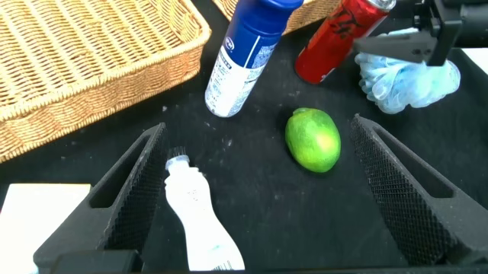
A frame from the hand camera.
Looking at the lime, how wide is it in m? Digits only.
0.064
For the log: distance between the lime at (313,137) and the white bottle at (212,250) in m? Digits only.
0.162
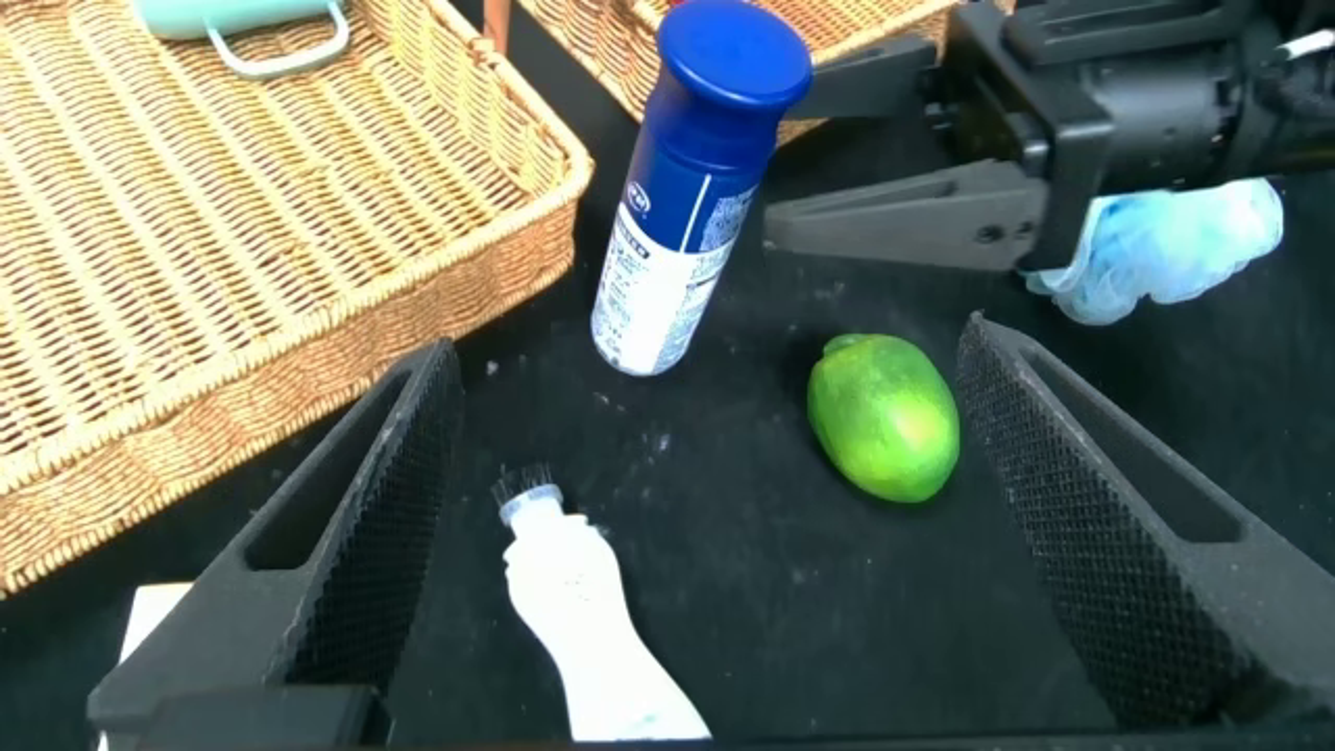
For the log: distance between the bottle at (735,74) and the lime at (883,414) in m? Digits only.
0.162
